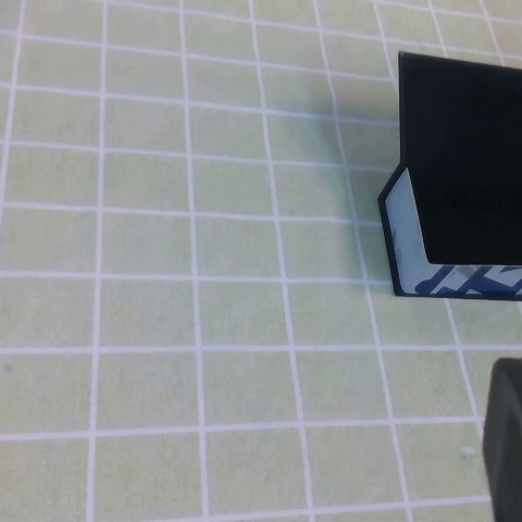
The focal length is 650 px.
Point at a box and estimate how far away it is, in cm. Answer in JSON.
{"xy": [512, 198], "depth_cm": 36.7}
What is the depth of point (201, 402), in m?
0.313
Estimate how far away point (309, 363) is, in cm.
33.8
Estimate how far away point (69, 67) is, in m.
0.394
